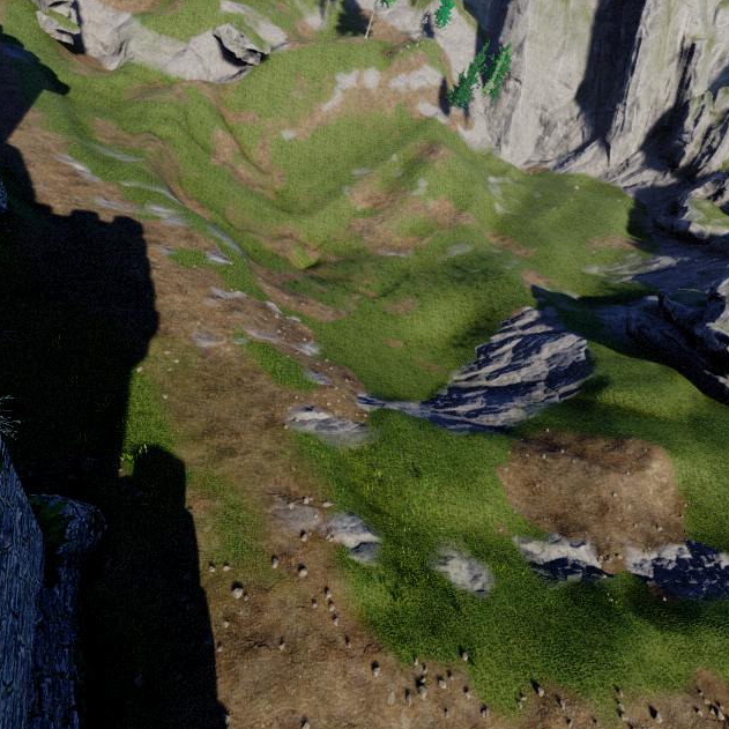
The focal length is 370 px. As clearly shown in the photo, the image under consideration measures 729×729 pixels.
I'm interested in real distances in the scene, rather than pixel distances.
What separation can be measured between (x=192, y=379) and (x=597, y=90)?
273 ft

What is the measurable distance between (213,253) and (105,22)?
46.8 metres

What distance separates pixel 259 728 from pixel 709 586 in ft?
67.0

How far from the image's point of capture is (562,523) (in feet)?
64.9

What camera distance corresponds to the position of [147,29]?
48400mm

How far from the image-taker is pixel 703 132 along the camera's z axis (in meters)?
56.8

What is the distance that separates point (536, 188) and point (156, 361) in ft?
217

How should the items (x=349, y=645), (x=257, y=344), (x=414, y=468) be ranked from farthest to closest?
1. (x=257, y=344)
2. (x=414, y=468)
3. (x=349, y=645)

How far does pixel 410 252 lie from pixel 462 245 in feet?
23.7

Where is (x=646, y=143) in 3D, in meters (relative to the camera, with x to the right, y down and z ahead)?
(46.54, -36.45, 61.38)

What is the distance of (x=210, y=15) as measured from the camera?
51.2 m

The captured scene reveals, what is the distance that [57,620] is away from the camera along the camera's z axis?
9147 mm

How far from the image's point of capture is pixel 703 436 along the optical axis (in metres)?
24.0

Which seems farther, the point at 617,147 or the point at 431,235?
the point at 617,147

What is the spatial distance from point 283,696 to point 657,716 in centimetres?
1308

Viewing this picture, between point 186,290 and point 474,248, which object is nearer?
point 186,290

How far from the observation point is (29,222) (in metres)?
20.6

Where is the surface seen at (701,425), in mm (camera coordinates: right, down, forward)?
(22611, 4112, 24828)

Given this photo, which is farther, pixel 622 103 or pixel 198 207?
pixel 622 103

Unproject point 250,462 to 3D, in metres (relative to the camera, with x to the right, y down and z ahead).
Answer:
(-5.20, 4.46, 16.73)

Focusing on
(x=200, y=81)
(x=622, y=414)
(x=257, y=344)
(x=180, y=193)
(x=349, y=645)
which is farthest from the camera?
(x=200, y=81)

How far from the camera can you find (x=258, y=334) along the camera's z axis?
2440 centimetres

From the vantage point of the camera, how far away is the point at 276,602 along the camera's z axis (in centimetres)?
1266
